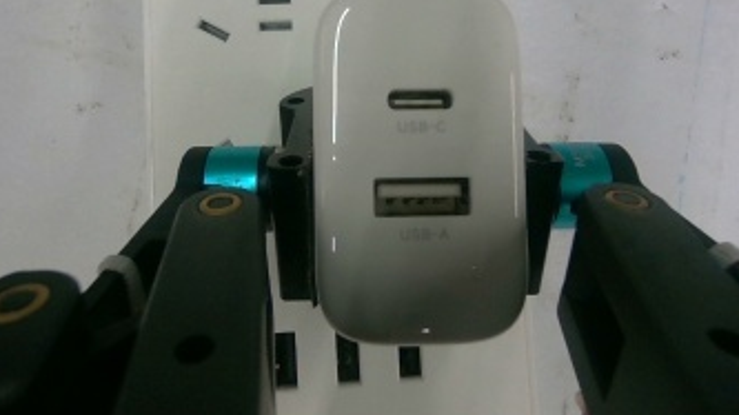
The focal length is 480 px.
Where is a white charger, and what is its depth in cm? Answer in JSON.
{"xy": [420, 209], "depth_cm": 7.6}
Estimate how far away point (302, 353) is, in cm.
10.7
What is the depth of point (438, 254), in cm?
7.6
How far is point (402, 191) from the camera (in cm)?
7.6
